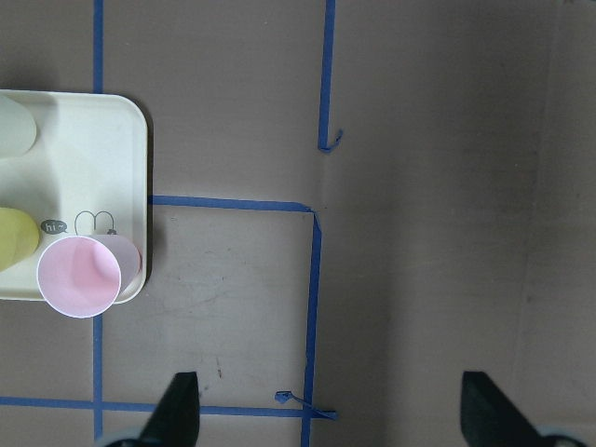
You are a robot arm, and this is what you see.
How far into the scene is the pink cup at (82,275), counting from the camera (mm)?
Estimated at 448 millimeters.
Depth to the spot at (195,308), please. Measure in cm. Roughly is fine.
The depth is 48 centimeters.
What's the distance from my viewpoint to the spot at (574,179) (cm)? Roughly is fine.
I'd say 47 centimeters.
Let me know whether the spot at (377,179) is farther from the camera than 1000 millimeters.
Nope
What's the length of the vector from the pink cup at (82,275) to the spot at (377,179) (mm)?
Best guess: 327 millimeters.
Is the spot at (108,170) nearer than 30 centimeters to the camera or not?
Nope
